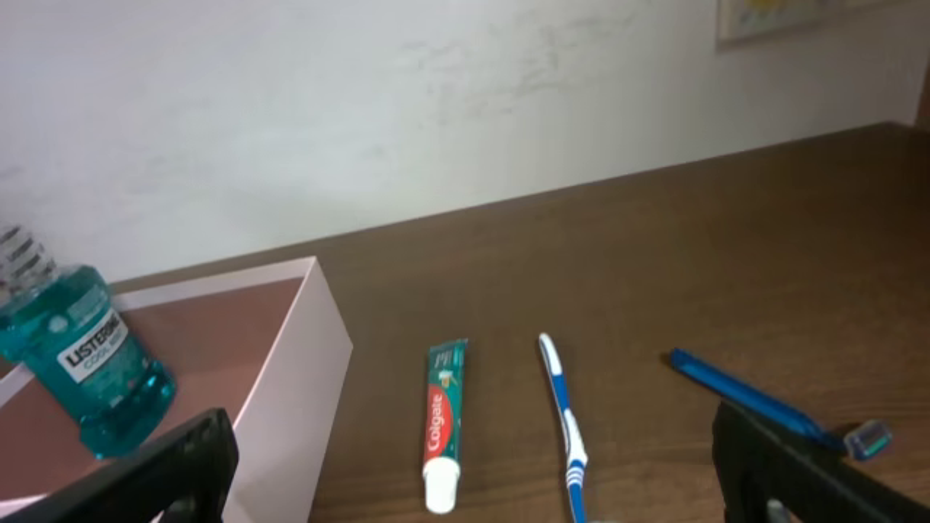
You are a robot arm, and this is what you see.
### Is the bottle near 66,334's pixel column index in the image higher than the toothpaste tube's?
No

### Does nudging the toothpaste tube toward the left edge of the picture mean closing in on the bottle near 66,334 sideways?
Yes

